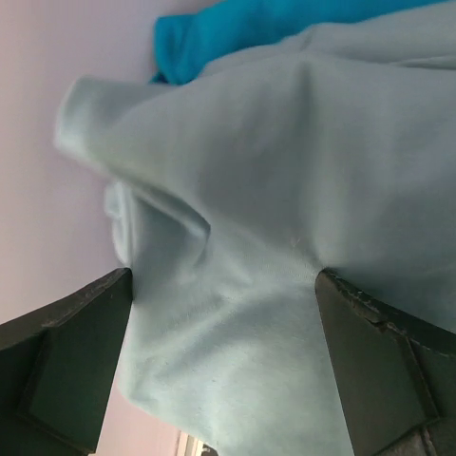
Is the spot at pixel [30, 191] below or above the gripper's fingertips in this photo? Above
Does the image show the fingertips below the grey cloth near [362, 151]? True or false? True
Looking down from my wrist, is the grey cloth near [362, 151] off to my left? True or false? False
